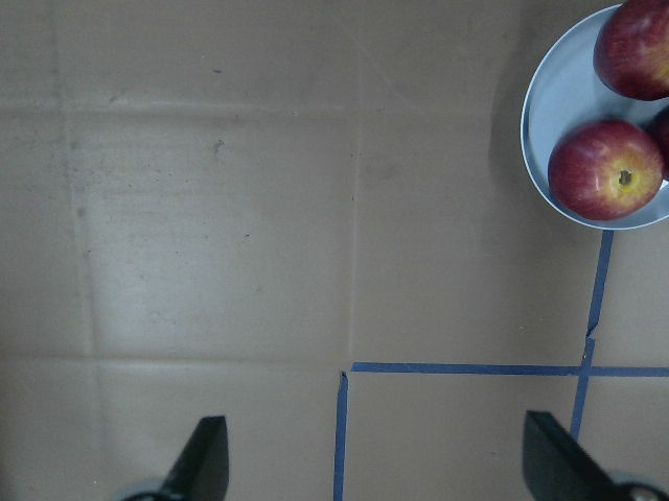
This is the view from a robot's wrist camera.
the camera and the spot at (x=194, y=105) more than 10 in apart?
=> yes
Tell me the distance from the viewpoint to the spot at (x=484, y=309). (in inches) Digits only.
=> 18.0
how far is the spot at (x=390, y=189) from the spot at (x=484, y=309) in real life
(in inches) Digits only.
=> 5.7
